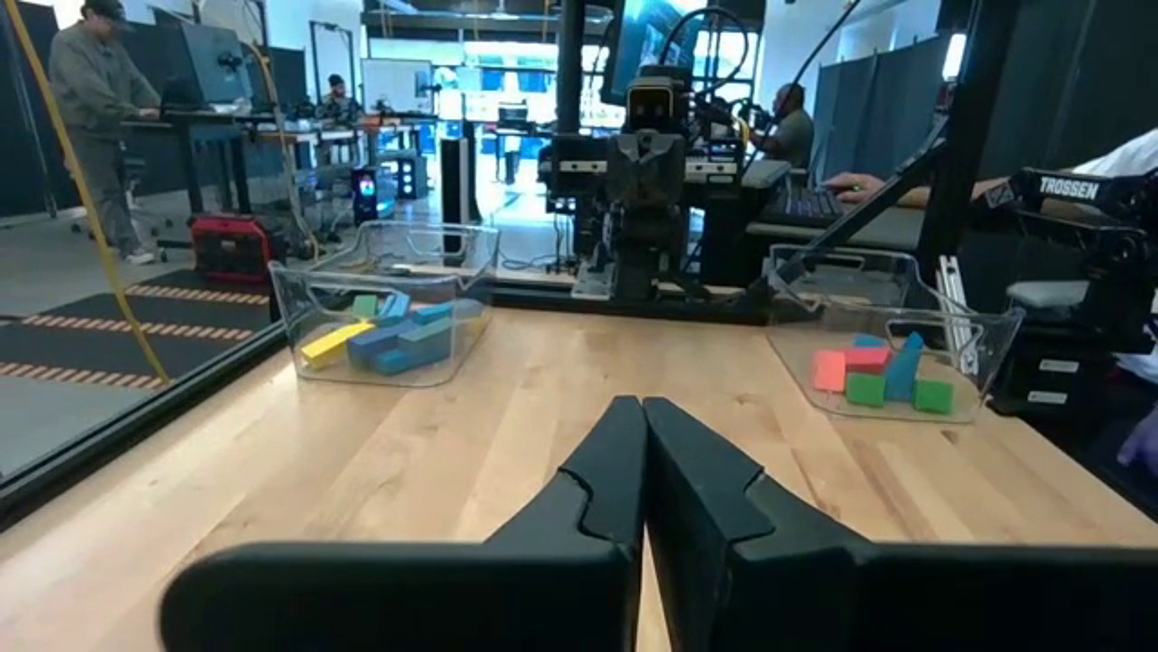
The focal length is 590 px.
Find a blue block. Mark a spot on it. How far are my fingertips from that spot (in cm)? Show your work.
Where the fingertips would meet: at (638, 435), depth ≈ 11.0 cm
Blue block: at (907, 359), depth ≈ 51.7 cm
Forward = object depth - fingertip depth = 51.7 - 11.0 = 40.7 cm
Right of the fingertips ≈ 27.6 cm
Down from the fingertips ≈ 0.5 cm
Total distance = √(forward² + right² + down²) = √(40.7² + 27.6² + 0.5²) = 49.2 cm
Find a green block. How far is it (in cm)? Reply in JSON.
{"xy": [862, 386], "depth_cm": 53.0}
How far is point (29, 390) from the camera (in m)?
2.29
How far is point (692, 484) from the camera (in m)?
0.07
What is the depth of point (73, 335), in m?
2.80
